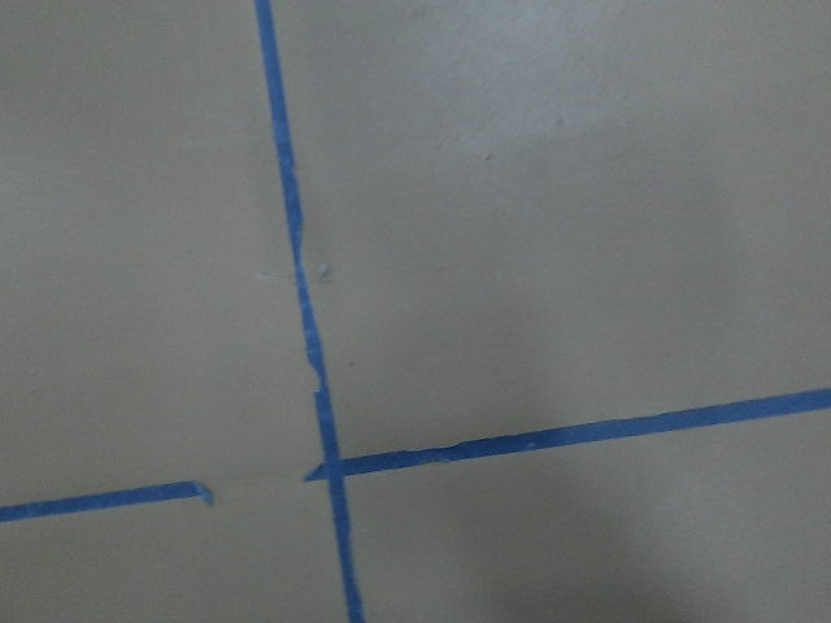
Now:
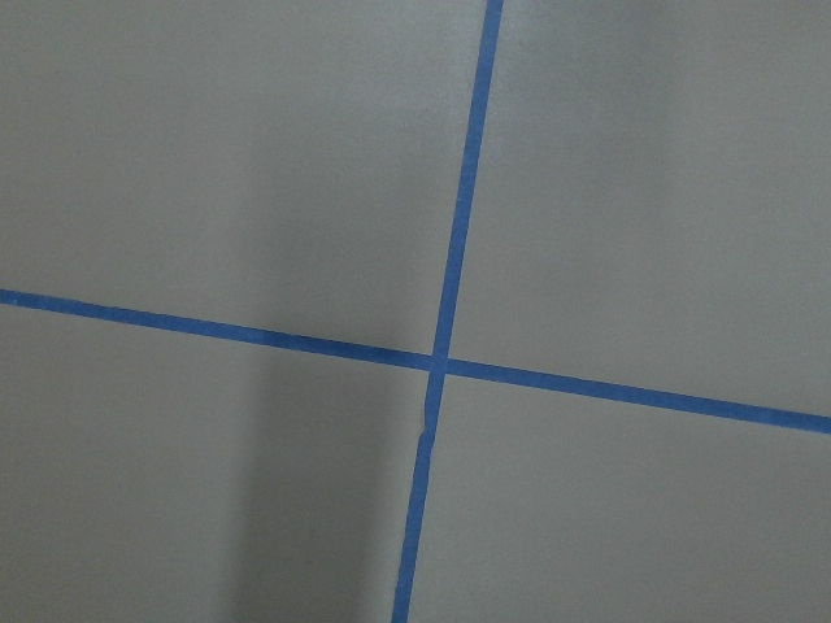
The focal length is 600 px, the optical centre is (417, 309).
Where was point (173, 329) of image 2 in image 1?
[755, 414]
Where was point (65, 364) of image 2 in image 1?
[626, 499]
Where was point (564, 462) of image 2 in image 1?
out of view
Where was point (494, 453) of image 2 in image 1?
out of view
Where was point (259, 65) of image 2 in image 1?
[750, 57]
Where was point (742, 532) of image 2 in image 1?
out of view
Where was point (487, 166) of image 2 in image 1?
out of view
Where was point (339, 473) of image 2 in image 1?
out of view
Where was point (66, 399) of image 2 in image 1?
[642, 541]
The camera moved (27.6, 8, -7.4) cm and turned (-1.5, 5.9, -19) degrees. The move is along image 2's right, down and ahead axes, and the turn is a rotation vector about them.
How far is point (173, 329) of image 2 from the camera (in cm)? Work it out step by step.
In image 1: (755, 414)
Lens distortion: small
With the camera's turn undone = (755, 414) rotated by (1.5, -5.9, 19) degrees = (631, 483)
Parallax in x = 631 − 173 = 458 px
Pixels from centre = 631 − 417 = 214 px
Depth = (focal length × move right − pixels from centre × move ahead) ÷ parallax = (600 × 27.6 − 214 × (-7.4)) ÷ 458 = (16560 − (-1583.6)) ÷ 458 = 18143.6 ÷ 458 = 39.6 cm
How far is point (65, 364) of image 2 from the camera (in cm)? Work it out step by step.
In image 1: (626, 499)
Lens distortion: small
With the camera's turn undone = (626, 499) rotated by (1.5, -5.9, 19) degrees = (491, 523)
Parallax in x = 491 − 65 = 426 px
Pixels from centre = 491 − 417 = 74 px
Depth = (focal length × move right − pixels from centre × move ahead) ÷ parallax = (600 × 27.6 − 74 × (-7.4)) ÷ 426 = (16560 − (-547.6)) ÷ 426 = 17107.6 ÷ 426 = 40.2 cm
